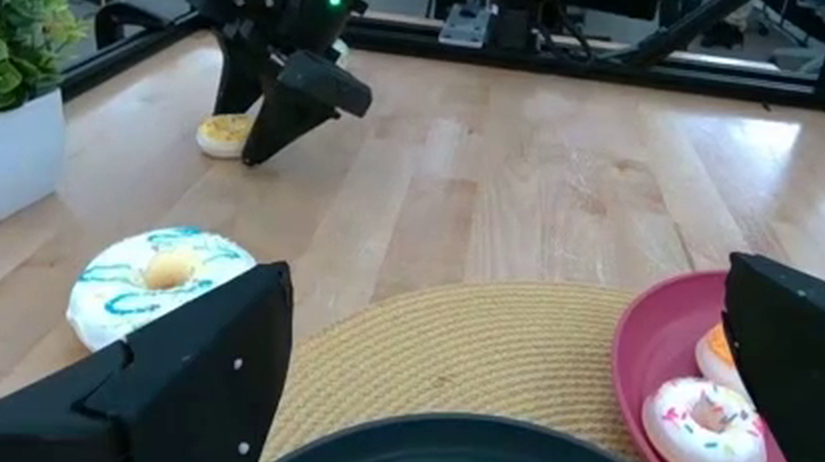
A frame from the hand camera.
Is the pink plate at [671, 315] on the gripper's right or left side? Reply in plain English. Relative to the gripper, the pink plate at [671, 315] is on the right.
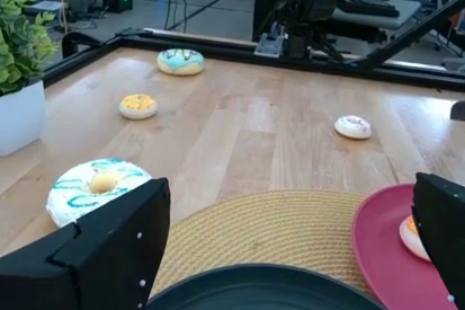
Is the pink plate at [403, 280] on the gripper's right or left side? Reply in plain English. Relative to the gripper, the pink plate at [403, 280] is on the right.
